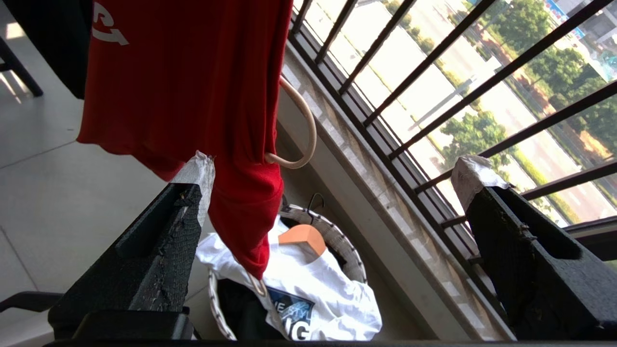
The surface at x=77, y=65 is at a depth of 48.7cm.
